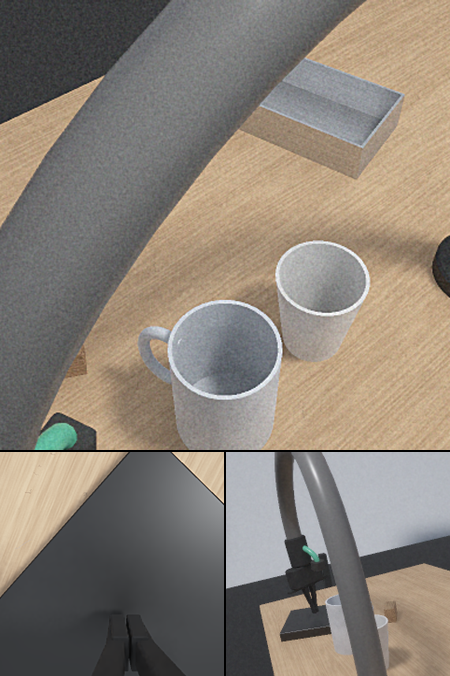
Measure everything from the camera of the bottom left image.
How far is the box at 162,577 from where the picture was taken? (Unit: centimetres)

Somewhere near 13.6 centimetres.

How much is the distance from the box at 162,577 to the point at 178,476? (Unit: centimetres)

Best guess: 4.8 centimetres.

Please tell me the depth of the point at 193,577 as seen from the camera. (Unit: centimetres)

Looks like 13.5 centimetres.

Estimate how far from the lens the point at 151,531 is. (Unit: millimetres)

Its depth is about 133 millimetres.

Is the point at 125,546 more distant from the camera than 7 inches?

no

